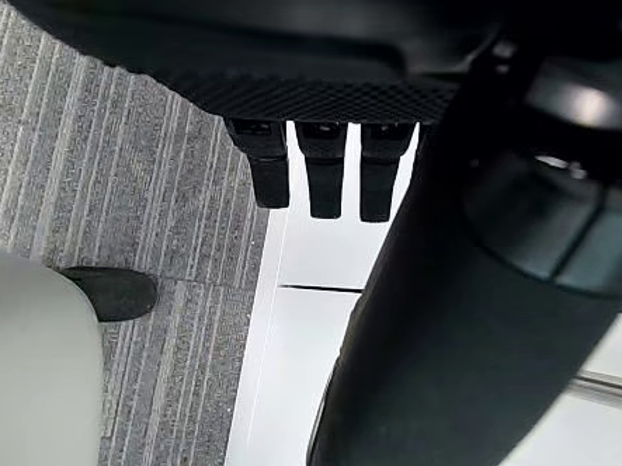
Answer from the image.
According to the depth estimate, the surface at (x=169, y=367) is 23.6 inches from the camera.
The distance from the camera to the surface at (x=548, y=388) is 2.0 inches.
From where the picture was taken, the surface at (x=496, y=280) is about 1.7 inches away.
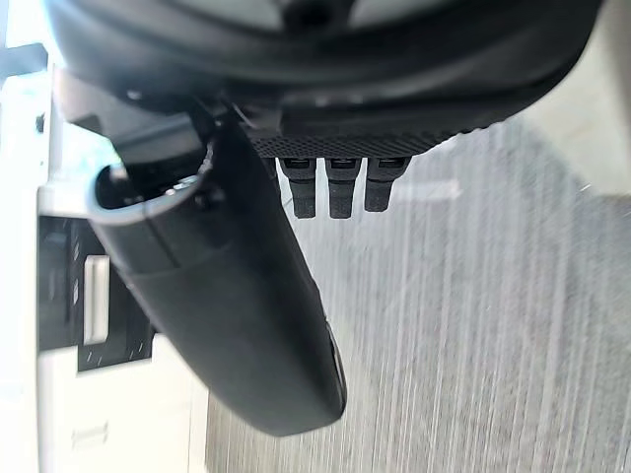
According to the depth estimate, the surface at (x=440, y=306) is 28.1 inches from the camera.
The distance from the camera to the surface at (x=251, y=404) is 2.7 inches.
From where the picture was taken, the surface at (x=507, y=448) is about 23.5 inches away.
